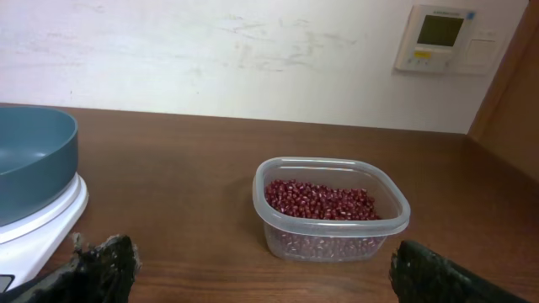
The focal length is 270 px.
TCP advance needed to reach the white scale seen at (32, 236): 13.1 cm
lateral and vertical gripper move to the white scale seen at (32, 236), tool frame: 22.9 cm left; 11.4 cm down
